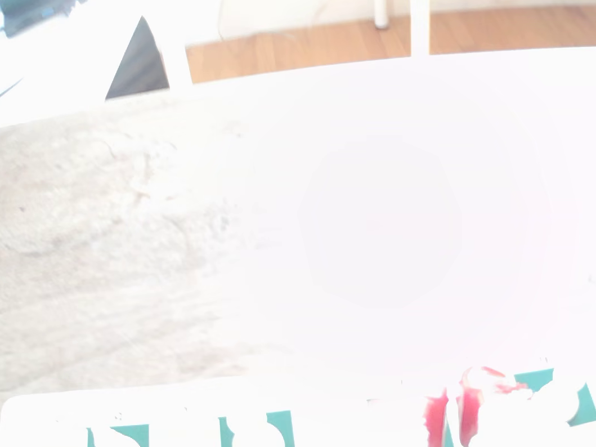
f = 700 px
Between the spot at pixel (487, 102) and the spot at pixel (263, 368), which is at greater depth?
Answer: the spot at pixel (487, 102)
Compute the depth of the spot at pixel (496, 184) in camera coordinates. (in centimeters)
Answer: 43.4 cm
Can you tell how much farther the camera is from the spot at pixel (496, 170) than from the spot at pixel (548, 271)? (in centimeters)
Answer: 6.2 cm
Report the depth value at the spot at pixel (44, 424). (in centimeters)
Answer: 34.6 cm
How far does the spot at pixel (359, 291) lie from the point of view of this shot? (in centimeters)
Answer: 38.7 cm
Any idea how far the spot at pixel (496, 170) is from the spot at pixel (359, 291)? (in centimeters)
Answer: 13.3 cm
